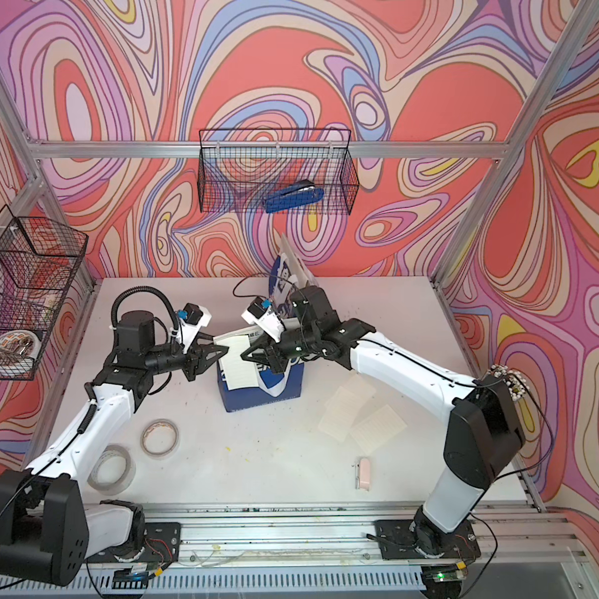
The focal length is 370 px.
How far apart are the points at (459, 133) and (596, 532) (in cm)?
90.7
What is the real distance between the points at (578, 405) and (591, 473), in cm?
13.0
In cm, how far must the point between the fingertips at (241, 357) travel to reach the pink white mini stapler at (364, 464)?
36.8
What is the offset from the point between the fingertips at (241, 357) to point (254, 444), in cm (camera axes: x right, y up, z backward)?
3.1, -21.9, -9.2
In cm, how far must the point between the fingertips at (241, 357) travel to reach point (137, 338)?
24.5
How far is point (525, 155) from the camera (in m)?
0.884
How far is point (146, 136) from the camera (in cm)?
90.6
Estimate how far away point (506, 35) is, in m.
0.757
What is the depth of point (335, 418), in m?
0.925
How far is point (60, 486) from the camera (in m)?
0.416
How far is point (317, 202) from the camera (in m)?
0.912
